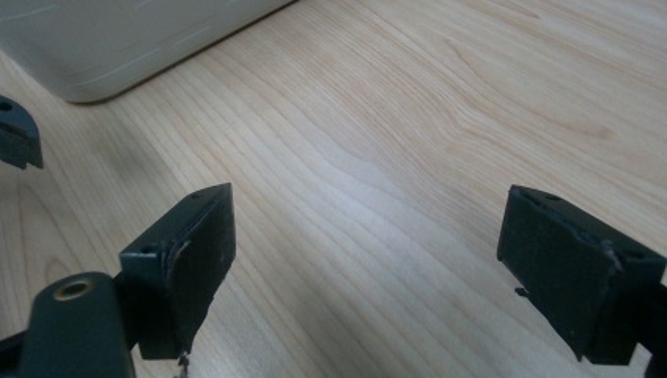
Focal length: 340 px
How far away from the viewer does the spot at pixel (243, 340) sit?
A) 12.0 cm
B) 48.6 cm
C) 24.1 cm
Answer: A
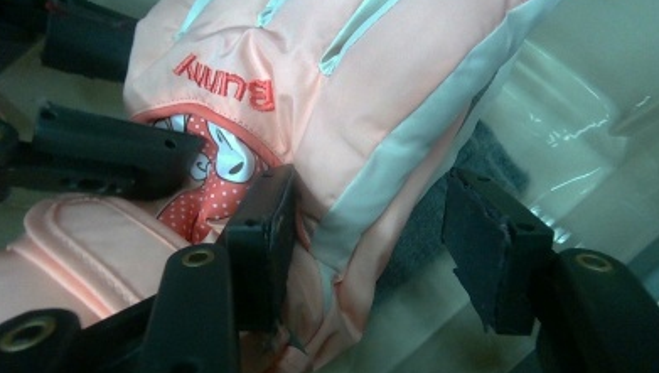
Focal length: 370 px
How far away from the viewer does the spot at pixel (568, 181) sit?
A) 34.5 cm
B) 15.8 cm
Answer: B
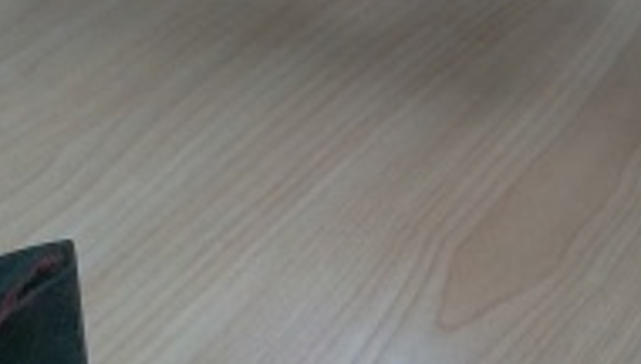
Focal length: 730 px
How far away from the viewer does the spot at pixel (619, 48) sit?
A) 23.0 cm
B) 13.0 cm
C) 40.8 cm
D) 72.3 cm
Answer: A
